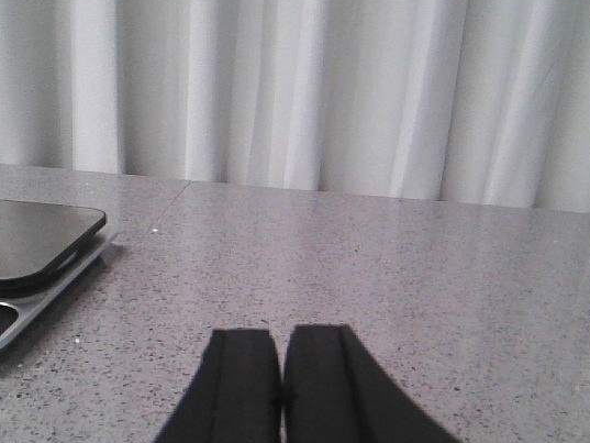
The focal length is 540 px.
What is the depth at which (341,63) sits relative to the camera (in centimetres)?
69.1

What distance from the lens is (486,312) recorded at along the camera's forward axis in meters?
0.417

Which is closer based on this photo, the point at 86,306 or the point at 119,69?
the point at 86,306

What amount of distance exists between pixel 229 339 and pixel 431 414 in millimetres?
226

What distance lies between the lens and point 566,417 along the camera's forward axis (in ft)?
0.996

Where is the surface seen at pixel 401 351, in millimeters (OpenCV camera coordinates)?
(68, 83, 353)

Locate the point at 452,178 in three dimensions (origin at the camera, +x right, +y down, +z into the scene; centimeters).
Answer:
(20.7, -5.7, 72.8)

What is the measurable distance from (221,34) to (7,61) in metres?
0.273

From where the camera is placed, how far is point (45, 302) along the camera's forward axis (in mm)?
325

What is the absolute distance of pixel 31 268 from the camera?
0.332m

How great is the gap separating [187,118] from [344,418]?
2.149 feet

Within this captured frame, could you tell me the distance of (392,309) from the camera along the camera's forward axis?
0.408m

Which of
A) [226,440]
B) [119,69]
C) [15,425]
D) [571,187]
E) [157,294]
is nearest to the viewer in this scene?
[226,440]

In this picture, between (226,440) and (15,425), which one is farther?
(15,425)

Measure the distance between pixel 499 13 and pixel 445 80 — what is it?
0.093 meters

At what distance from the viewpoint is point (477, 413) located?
29.9 centimetres

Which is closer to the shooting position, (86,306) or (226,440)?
(226,440)

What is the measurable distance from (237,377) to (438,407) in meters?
0.243

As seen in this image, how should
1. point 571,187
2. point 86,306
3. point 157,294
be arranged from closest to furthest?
point 86,306
point 157,294
point 571,187

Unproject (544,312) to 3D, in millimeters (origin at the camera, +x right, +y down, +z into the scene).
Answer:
(191, 70, 428)

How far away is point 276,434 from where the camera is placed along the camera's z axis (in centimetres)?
7.6

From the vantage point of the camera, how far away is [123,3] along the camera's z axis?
658 mm

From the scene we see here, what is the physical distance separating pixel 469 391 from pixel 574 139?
504mm
